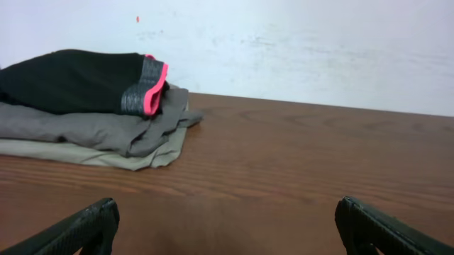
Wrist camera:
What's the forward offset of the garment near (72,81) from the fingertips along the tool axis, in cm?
29.8 cm

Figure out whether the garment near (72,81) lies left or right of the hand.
Left

